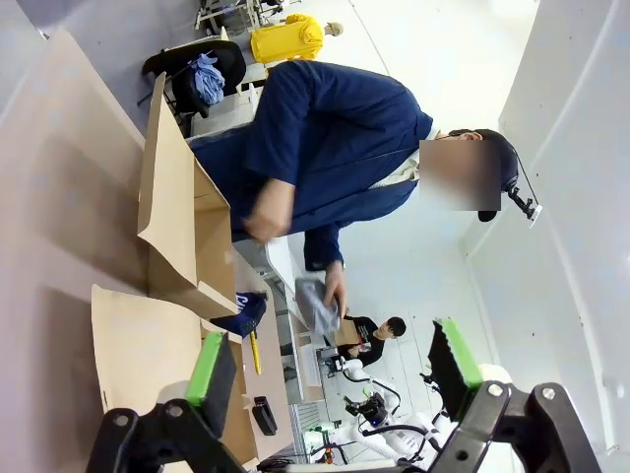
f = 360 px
what is distance of the spot at pixel (88, 424) to the camera
Options: 182 mm | 293 mm
Answer:
293 mm
What is the direct line distance between the spot at pixel (435, 229) and the spot at pixel (88, 424)?
Options: 3967 mm | 1870 mm | 8415 mm | 882 mm
Answer:
3967 mm
How much distance separates the camera from the spot at pixel (435, 229)?
Options: 3900 mm | 7744 mm | 1964 mm
Answer:
3900 mm
Is the spot at pixel (123, 354) more distant from the camera than 400 mm?
Options: Yes | No
Answer:
No
How far does the spot at pixel (363, 240) lie from the point of view of this shot?
Options: 4103 mm | 7135 mm | 1357 mm | 2359 mm
Answer:
4103 mm
Using depth, how far is the spot at pixel (88, 439) from the spot at pixel (438, 87)?
Options: 504 mm | 3737 mm | 1916 mm | 983 mm
Answer:
3737 mm
What's the z-distance of the spot at pixel (208, 246) from the camera?
Options: 400 mm | 1163 mm | 235 mm | 682 mm
Answer:
682 mm
